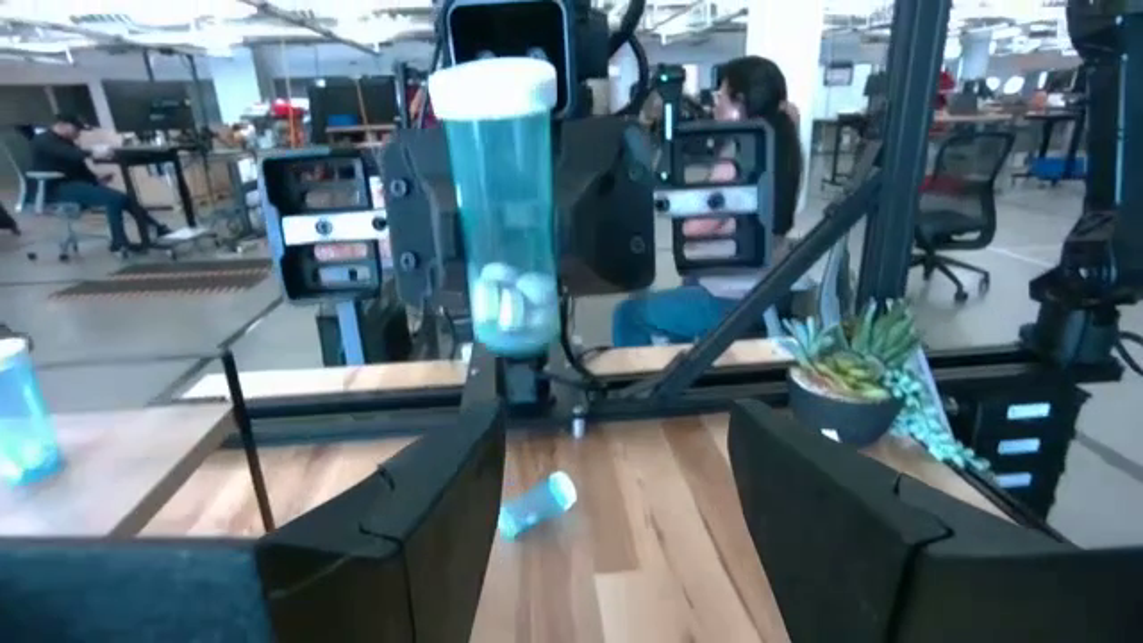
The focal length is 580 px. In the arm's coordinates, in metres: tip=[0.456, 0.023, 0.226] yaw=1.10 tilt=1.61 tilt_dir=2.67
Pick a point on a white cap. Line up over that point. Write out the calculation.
White cap: pixel (493, 88)
Where the gripper would land: below the image
Error right in the image ≈ -0.023 m
Error up in the image ≈ 0.028 m
Image right, in the arm's axes = (cos(yaw), sin(yaw)) = (cos(1.10), sin(1.10)) = (0.454, 0.891)
Image up, in the arm's axes = (-sin(yaw), cos(yaw)) = (-0.891, 0.454)
Move = error right × image right + error up × image up = -0.023 × (0.454, 0.891) + 0.028 × (-0.891, 0.454) = (-0.035, -0.008) m
New position = tip + move = (0.456, 0.023) + (-0.035, -0.008) = (0.421, 0.015) m
Distance to move = √((-0.035)² + (-0.008)²) = 0.036 m
Already lined up (within 0.02 m)? 0.036 ≥ 0.02, so no
